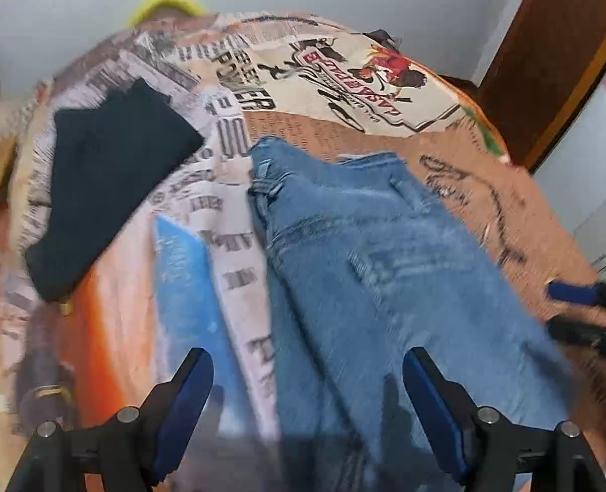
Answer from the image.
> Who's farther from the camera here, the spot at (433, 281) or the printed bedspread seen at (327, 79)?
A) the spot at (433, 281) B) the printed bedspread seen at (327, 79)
B)
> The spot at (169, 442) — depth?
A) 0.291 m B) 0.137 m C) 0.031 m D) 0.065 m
D)
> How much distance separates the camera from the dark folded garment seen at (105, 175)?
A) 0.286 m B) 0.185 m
A)
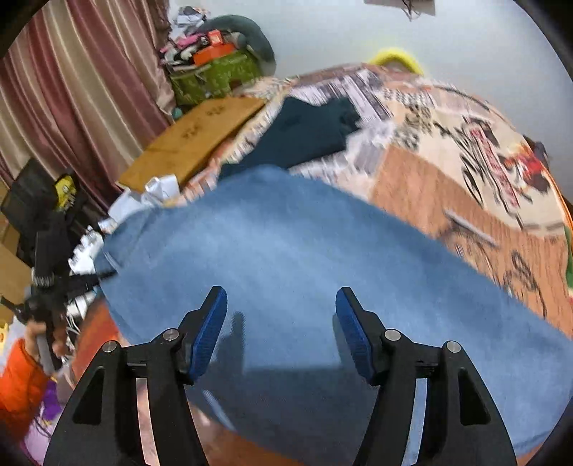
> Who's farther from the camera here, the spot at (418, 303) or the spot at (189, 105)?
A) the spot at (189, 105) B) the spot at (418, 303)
A)
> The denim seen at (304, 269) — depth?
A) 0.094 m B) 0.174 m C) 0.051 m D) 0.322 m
B)
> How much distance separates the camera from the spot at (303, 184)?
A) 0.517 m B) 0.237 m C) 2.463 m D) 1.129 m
B)
